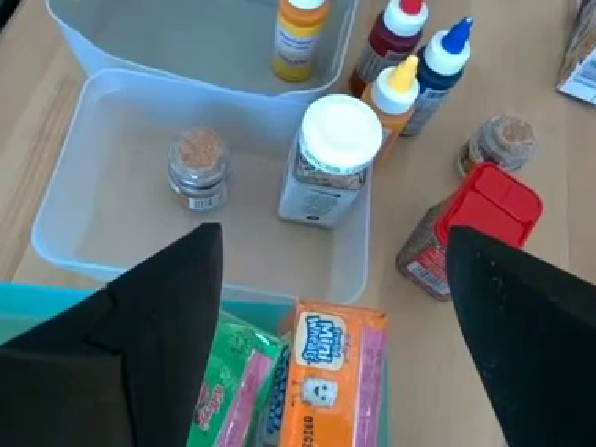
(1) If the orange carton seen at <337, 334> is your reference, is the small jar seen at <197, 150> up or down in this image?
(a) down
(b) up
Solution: b
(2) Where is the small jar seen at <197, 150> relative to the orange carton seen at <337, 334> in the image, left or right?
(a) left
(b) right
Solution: a
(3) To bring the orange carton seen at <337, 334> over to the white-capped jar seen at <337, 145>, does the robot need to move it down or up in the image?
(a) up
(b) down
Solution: a
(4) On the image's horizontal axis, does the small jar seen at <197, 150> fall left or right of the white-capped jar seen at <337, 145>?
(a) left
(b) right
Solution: a
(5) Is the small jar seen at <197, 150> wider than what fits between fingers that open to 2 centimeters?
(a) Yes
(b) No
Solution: a
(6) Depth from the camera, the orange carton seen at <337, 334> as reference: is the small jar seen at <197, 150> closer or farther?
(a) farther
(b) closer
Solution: a
